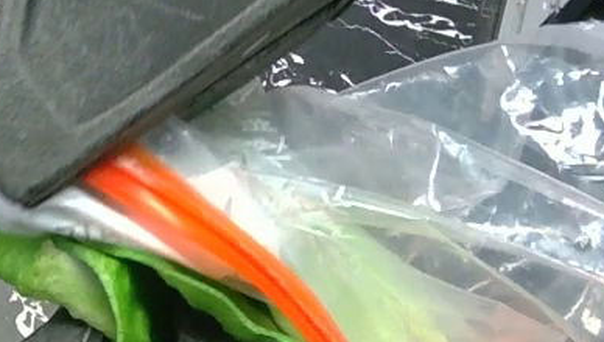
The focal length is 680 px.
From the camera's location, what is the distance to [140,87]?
0.299 ft

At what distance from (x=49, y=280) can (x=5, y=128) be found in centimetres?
2.6

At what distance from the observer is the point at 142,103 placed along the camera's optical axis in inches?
3.54

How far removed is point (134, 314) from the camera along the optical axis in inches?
3.81

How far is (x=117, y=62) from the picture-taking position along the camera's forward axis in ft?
0.299

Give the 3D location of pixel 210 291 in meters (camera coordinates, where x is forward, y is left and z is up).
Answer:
(0.096, 0.013, -0.017)

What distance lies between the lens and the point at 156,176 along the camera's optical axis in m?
0.094

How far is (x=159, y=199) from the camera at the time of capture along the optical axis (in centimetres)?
9.3

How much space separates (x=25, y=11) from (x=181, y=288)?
45mm

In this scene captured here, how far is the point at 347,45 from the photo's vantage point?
1.996ft

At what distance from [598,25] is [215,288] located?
0.413m

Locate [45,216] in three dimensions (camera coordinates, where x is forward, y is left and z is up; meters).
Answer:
(0.089, 0.035, -0.006)

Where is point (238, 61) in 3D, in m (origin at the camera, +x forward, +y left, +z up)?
(0.106, 0.010, 0.017)

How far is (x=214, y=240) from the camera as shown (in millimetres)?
95

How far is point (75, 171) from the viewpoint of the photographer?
8.5cm

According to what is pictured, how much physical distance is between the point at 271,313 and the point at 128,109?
0.119 ft
